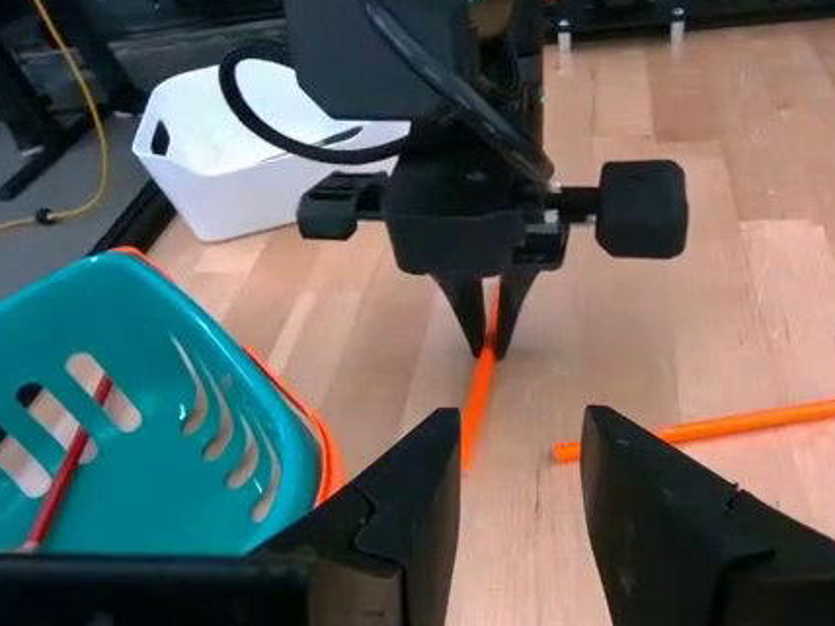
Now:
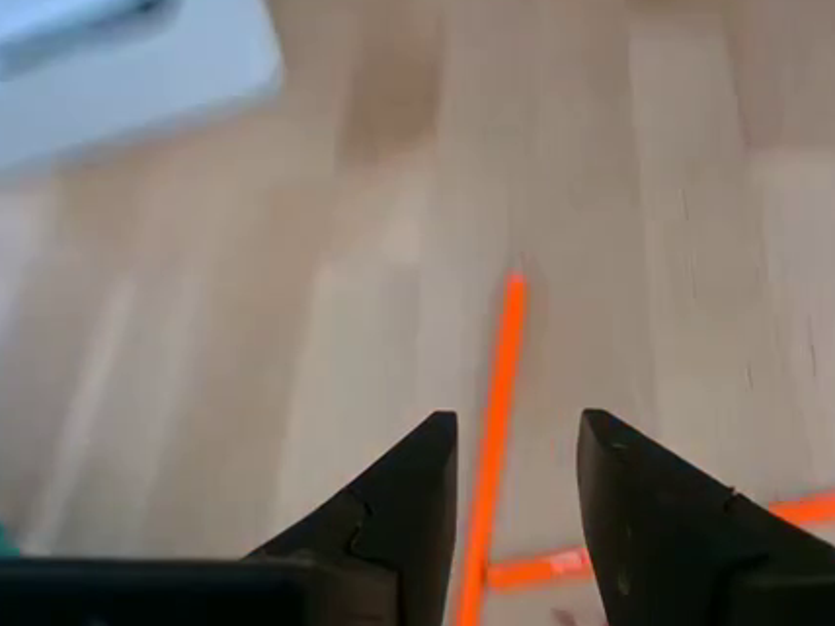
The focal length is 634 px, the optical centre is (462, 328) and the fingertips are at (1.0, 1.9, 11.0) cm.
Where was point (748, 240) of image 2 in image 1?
[740, 270]
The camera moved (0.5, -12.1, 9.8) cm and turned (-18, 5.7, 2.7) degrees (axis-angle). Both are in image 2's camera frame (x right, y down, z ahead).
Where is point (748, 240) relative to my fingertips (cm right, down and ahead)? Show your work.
Same point in image 1: (740, 270)
Lens distortion: small
Without the rotation = (740, 270) rotated by (18, -5.7, -2.7) degrees = (679, 50)
Parallax in y = 50 - 240 = -190 px
Pixels from centre = 50 - 328 = -278 px
Depth = (focal length * move down - pixels from centre * move ahead) / parallax = (634 * (-12.1) - (-278) * 9.8) / (-190) = (-7671.4 - (-2724.4)) / (-190) = -4947 / (-190) = 26.0 cm
Right of the camera = (x - centre x) * depth / focal length = (748 - 462) * 26.0 / 634 = 11.7 cm
Down from the camera = (y - centre y) * depth / focal length = (240 - 328) * 26.0 / 634 = -3.6 cm
Offset = (right, down, depth) - fingertips = (11.7, -3.6, 26.0) - (1.0, 1.9, 11.0) = (10.7, -5.5, 15.0) cm
Between the fingers? no
